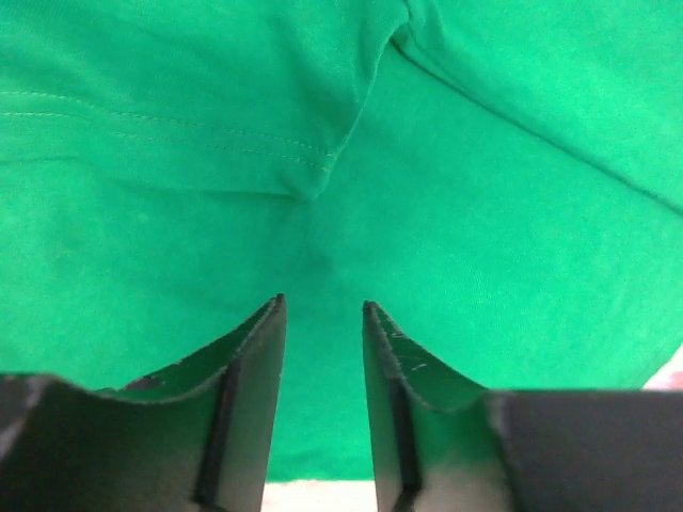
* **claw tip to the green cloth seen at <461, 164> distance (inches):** 4
